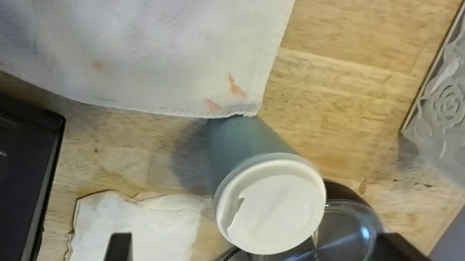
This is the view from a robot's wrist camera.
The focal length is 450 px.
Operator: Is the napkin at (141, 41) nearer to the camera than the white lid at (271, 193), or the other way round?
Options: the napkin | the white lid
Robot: the white lid
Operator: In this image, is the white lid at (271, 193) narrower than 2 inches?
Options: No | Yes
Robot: No
